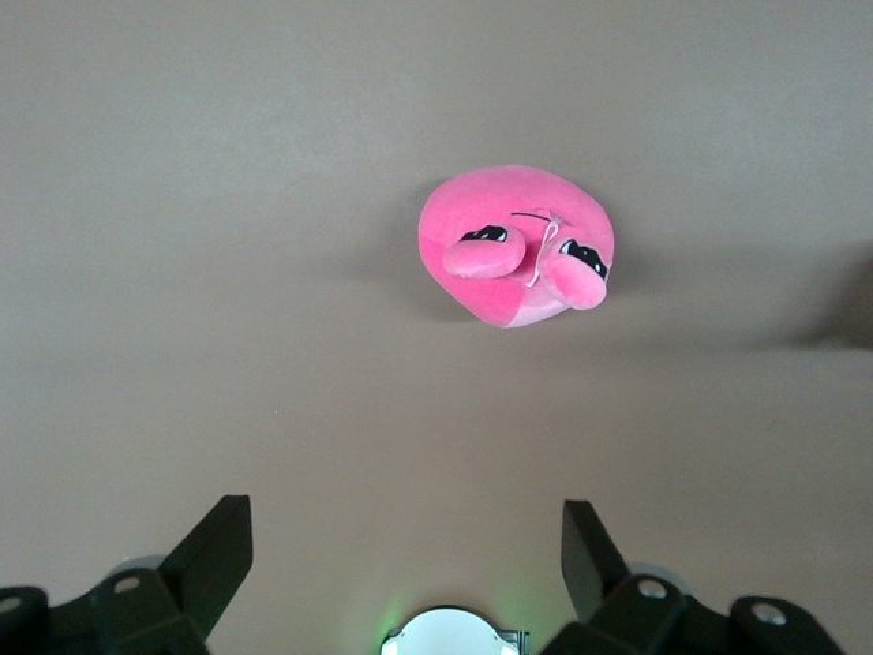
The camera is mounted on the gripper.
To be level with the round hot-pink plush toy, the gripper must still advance 23.6 centimetres.
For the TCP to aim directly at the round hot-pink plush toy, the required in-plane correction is 6.6 centimetres to the right and 10.9 centimetres up.
